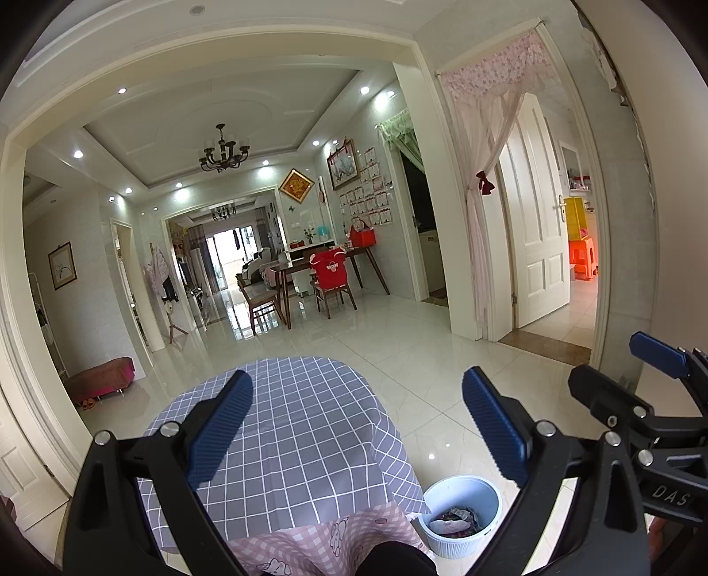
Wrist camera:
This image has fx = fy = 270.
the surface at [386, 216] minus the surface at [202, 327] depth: -85 centimeters
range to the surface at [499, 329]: 177 centimeters
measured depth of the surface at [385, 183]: 289 centimeters
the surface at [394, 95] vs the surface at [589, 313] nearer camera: The surface at [589, 313]
